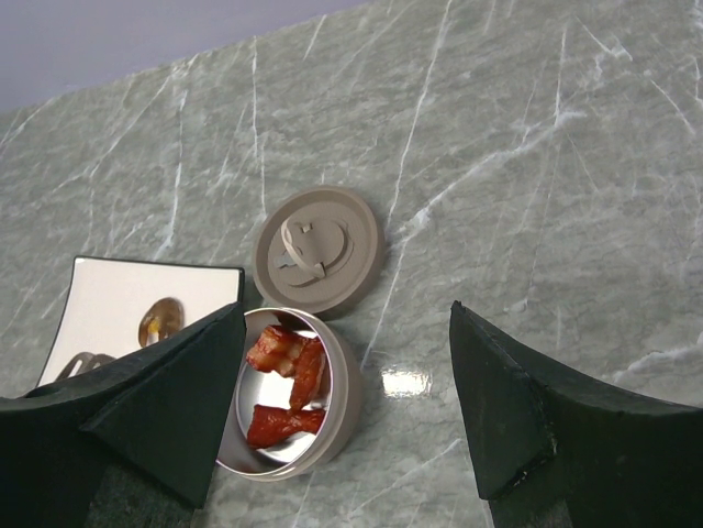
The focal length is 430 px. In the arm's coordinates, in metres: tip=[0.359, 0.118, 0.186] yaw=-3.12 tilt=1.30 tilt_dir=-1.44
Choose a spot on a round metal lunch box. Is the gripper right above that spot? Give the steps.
Round metal lunch box: at (342, 418)
Going straight down, the gripper lands at: (446, 381)
Offset right in the image ≈ -0.061 m
Offset up in the image ≈ -0.026 m
Image right, in the arm's axes = (cos(yaw), sin(yaw)) = (cos(-3.12), sin(-3.12)) = (-1.000, -0.022)
Image up, in the arm's axes = (-sin(yaw), cos(yaw)) = (0.022, -1.000)
Move = offset right * image right + offset up * image up = -0.061 * (-1.000, -0.022) + (-0.026) * (0.022, -1.000) = (0.060, 0.027) m
Target = tip + move = (0.359, 0.118) + (0.060, 0.027) = (0.419, 0.145) m
Distance to move = sqrt(0.060^2 + 0.027^2) = 0.066 m
Lined up (within 0.02 m)? 0.066 >= 0.02, so no
